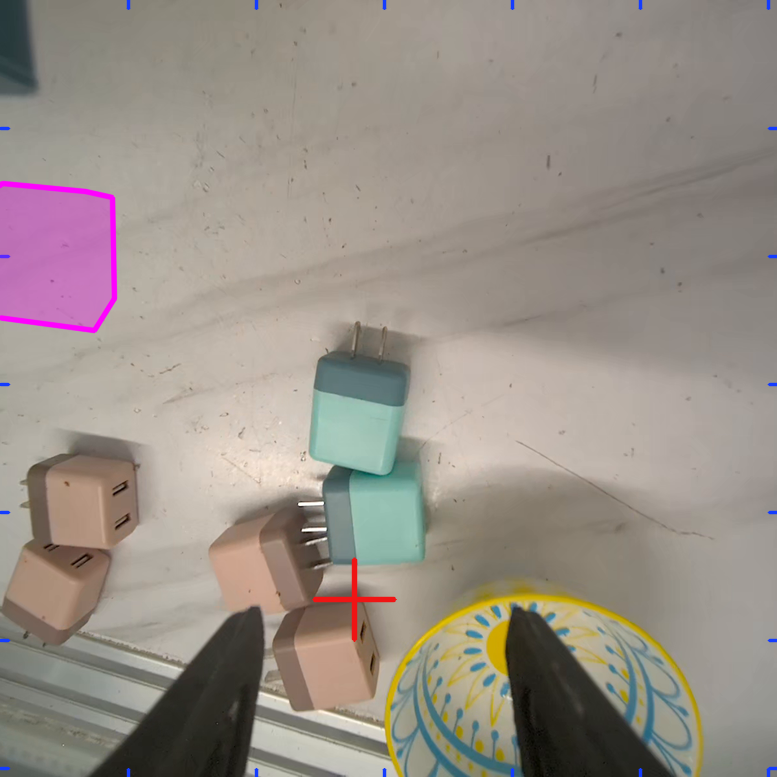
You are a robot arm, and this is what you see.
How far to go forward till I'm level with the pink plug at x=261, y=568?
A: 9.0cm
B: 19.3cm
A
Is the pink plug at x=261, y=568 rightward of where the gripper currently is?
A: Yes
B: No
B
